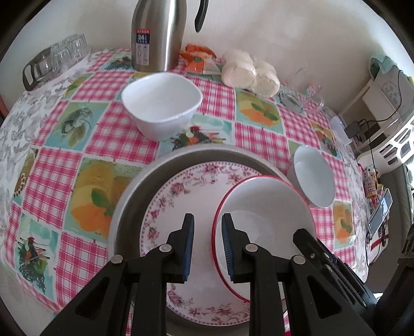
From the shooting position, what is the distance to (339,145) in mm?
386

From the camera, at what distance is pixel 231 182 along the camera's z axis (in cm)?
19.2

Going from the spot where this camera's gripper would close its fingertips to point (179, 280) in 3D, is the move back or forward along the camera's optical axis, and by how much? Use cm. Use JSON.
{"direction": "back", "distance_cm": 6.7}

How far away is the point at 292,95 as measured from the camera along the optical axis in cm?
34.4

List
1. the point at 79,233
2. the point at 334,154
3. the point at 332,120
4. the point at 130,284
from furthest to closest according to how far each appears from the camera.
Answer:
the point at 332,120
the point at 334,154
the point at 79,233
the point at 130,284

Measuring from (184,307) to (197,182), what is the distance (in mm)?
133

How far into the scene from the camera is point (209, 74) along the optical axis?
0.326 m

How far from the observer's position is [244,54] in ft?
0.998

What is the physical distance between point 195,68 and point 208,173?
0.913 feet

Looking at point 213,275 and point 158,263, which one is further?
point 213,275

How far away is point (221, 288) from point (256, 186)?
0.113m

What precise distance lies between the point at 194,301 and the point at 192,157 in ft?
0.499

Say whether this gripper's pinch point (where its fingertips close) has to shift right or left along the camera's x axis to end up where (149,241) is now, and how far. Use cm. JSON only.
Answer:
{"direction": "left", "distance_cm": 5.1}

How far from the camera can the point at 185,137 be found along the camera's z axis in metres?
0.248

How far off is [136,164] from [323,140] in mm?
459

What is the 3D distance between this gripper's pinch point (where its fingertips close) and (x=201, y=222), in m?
0.041

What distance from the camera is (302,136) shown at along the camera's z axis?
0.325 meters

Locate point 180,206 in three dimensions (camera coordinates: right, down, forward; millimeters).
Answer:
(-28, 30, 166)

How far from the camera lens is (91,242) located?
0.508ft

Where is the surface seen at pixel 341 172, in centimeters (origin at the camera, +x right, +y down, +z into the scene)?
(38.2, -1.4, 32.7)

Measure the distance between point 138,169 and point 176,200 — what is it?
87 mm

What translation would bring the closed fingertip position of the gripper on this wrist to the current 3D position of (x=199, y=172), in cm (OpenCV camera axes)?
(-0.7, -4.0, 4.1)

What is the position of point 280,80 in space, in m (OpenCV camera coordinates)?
(0.262, -0.344, 0.442)

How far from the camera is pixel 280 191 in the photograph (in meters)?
0.138

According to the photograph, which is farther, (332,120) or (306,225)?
(332,120)

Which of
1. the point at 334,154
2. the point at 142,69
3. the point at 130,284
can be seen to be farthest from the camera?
the point at 334,154

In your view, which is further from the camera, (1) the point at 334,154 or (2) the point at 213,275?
(1) the point at 334,154
